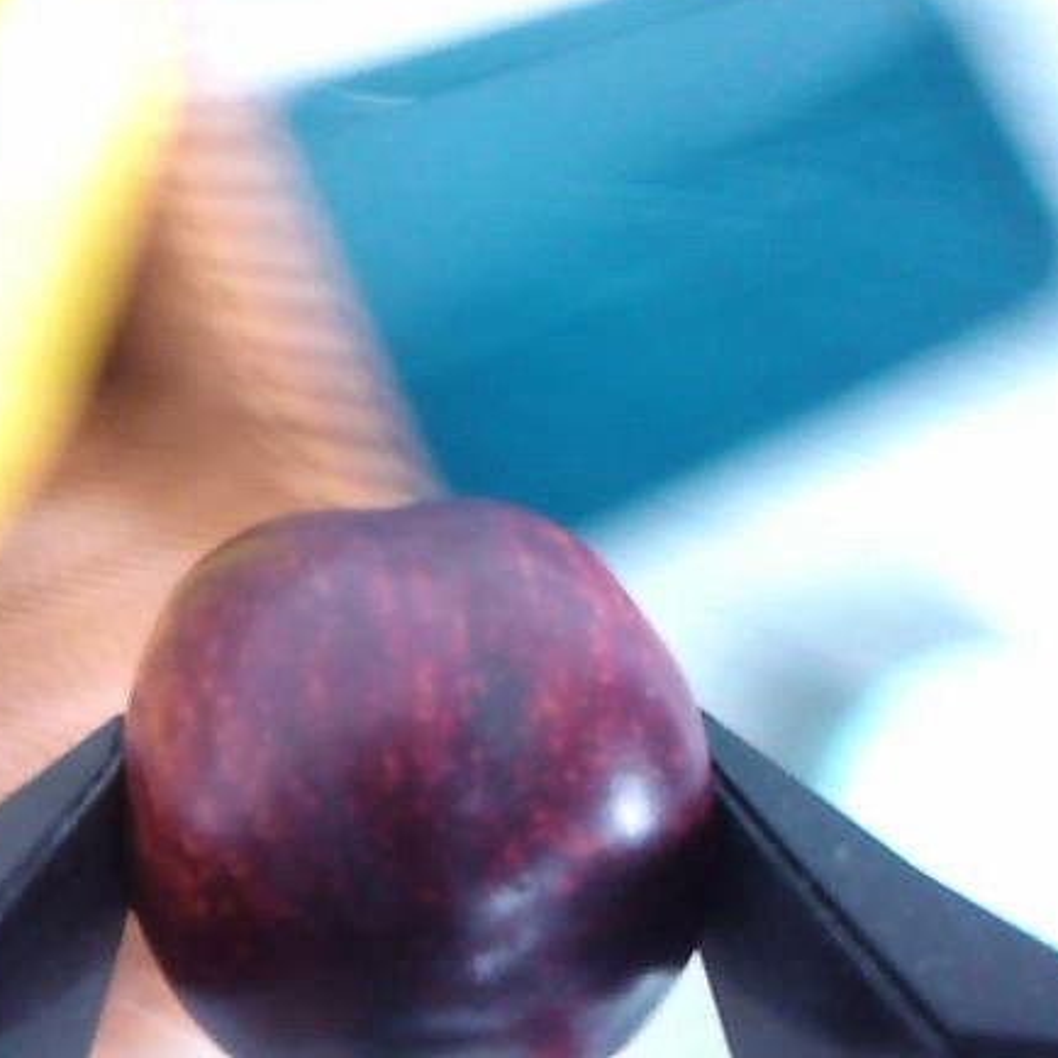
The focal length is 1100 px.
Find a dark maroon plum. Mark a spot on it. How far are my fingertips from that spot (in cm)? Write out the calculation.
Where the fingertips would meet: pixel (419, 740), depth: about 12.3 cm
Dark maroon plum: pixel (422, 771), depth: about 8.4 cm
Forward = object depth - fingertip depth = 8.4 - 12.3 = -3.9 cm
Right of the fingertips: about 0.0 cm
Down from the fingertips: about -0.7 cm
Total distance = sqrt(forward^2 + right^2 + down^2) = sqrt((-3.9)^2 + 0.0^2 + (-0.7)^2) = 4.0 cm
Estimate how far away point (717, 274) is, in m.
0.340
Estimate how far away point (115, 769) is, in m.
0.108
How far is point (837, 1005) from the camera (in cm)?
8.3
